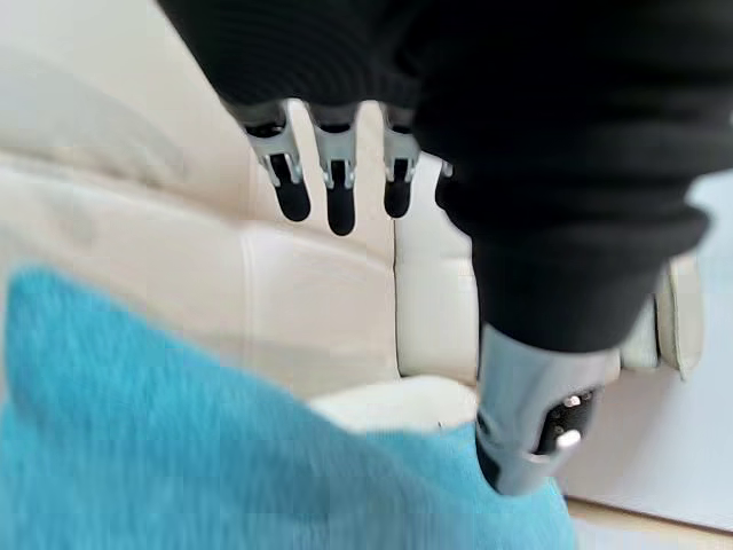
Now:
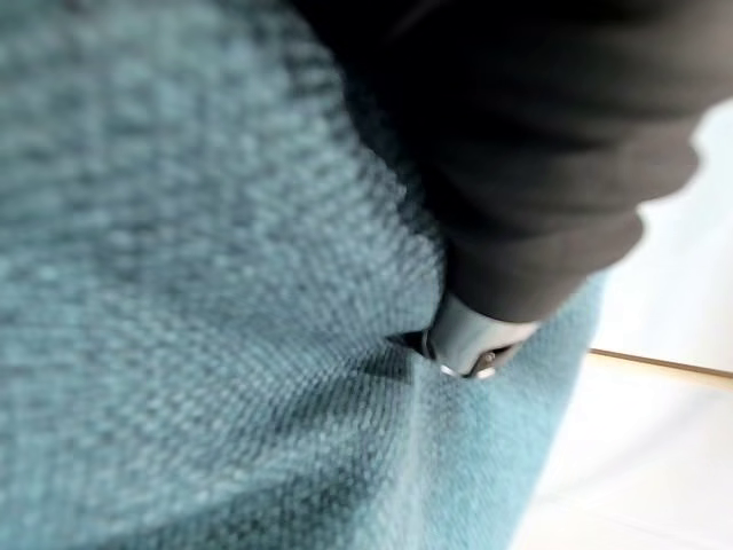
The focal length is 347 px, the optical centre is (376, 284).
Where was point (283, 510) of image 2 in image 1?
out of view
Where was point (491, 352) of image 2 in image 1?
on the gripper
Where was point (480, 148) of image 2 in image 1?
moved
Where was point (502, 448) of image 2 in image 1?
out of view
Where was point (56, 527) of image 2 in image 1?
out of view
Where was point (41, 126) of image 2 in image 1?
out of view
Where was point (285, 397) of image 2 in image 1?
out of view
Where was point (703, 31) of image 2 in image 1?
out of view
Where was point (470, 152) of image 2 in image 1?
moved
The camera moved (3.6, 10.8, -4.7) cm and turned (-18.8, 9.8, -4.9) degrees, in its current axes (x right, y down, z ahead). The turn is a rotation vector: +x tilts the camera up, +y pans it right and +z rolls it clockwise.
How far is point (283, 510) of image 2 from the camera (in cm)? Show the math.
In image 1: out of view, so can't triangulate
Depth by eye ~ 7.2 cm
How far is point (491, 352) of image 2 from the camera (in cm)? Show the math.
In image 1: it moves with the camera, so can't triangulate
Depth by eye ~ 9.3 cm
